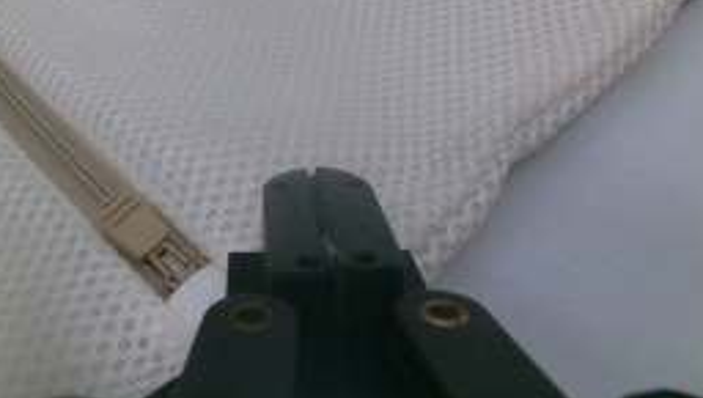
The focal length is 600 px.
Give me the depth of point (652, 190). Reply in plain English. Roughly 0.172 metres.
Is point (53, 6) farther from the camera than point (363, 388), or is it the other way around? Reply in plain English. Point (53, 6) sits farther back.
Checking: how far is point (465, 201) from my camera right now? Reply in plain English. I'd estimate 0.148 metres.
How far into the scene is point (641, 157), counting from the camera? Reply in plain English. It's about 0.178 metres away.
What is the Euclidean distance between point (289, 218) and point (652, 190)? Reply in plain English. The distance is about 0.118 metres.
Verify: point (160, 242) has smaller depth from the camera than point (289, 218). nope
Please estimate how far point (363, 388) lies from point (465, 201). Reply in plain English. I'd say 0.075 metres.
